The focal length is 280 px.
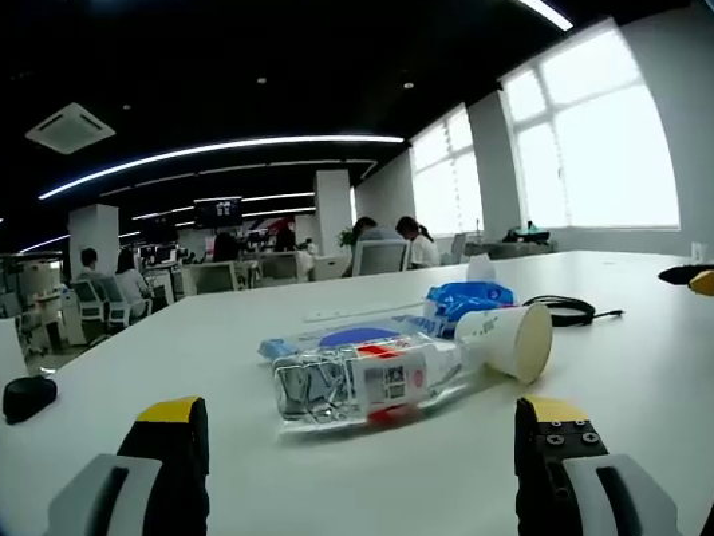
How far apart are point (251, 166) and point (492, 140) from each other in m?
4.249

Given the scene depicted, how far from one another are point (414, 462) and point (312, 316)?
426mm

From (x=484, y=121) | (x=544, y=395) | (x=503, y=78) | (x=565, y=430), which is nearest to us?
(x=565, y=430)

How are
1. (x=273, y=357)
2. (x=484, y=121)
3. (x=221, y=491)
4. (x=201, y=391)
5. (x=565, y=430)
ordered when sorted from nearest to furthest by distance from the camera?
(x=565, y=430) < (x=221, y=491) < (x=201, y=391) < (x=273, y=357) < (x=484, y=121)

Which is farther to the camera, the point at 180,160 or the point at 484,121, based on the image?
the point at 180,160

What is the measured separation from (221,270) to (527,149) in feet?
10.744

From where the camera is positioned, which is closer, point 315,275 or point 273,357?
point 273,357

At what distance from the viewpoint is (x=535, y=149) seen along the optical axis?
227.8 centimetres

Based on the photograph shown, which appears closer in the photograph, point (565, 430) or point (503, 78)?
point (565, 430)

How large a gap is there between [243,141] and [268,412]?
4501 millimetres

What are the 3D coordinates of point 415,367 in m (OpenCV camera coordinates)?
(0.043, 0.074, 0.198)

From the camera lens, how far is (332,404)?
19.0 centimetres

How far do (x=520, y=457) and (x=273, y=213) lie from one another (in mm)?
5562

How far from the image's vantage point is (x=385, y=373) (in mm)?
193

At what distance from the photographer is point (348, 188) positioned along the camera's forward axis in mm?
5282

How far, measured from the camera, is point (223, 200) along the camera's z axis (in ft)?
11.027

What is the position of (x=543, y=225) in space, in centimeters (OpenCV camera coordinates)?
(182.5, -42.0, 233.4)

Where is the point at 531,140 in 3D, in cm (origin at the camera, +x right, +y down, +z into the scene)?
(177.9, -132.9, 230.1)

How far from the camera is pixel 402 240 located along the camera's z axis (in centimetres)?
197.5

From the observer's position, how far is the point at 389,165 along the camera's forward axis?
18.028 ft

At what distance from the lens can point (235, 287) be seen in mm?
2484

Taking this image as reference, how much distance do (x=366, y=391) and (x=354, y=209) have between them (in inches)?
236.25

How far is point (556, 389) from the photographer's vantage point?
0.184m
